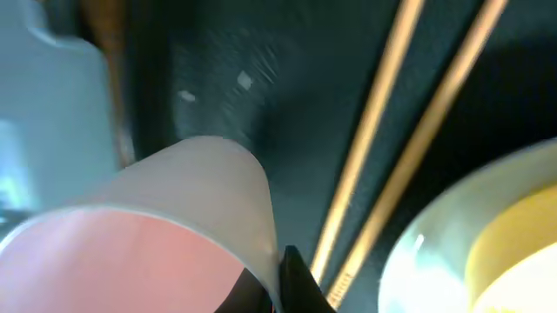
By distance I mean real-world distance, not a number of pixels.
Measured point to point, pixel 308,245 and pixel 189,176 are 10.7cm apart.
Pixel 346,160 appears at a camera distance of 14.4cm.
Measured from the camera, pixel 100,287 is 9.8cm away.
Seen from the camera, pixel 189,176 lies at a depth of 8.6cm.
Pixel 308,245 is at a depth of 17.0cm.
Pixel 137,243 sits 11.2cm from the camera.
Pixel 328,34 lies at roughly 12.6cm from the camera.
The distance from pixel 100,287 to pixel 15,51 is 12.5cm.
